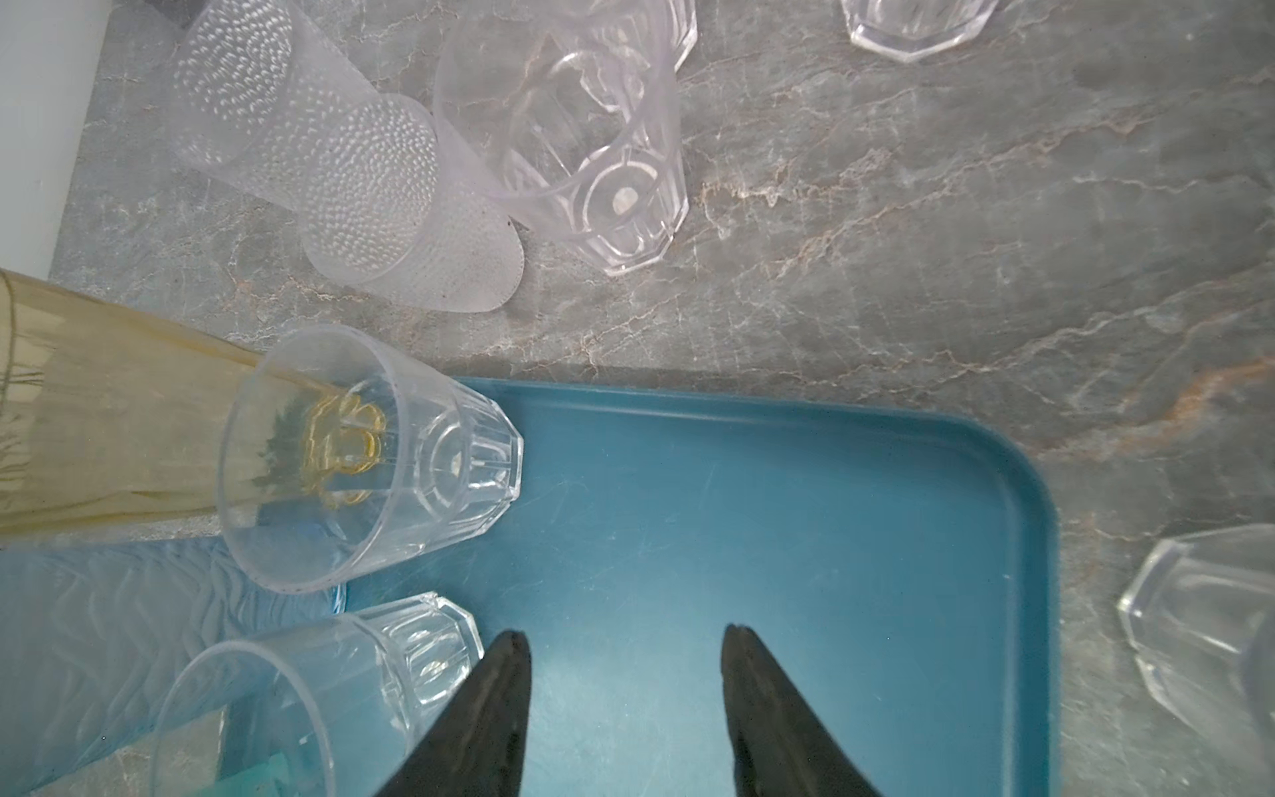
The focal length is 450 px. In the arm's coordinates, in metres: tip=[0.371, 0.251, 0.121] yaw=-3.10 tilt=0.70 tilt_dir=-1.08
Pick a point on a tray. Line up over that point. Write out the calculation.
Tray: at (852, 529)
Where the gripper would land: (703, 556)
Offset right in the picture ≈ 0.060 m
Offset up in the picture ≈ 0.013 m
Picture right, in the arm's axes = (cos(yaw), sin(yaw)) = (cos(-3.10), sin(-3.10)) = (-0.999, -0.042)
Picture up, in the arm's axes = (-sin(yaw), cos(yaw)) = (0.042, -0.999)
Move = offset right × picture right + offset up × picture up = 0.060 × (-0.999, -0.042) + 0.013 × (0.042, -0.999) = (-0.059, -0.016) m
New position = tip + move = (0.371, 0.251) + (-0.059, -0.016) = (0.312, 0.235) m
Distance to move = √((-0.059)² + (-0.016)²) = 0.061 m
Already lined up (within 0.02 m)? 0.061 ≥ 0.02, so no
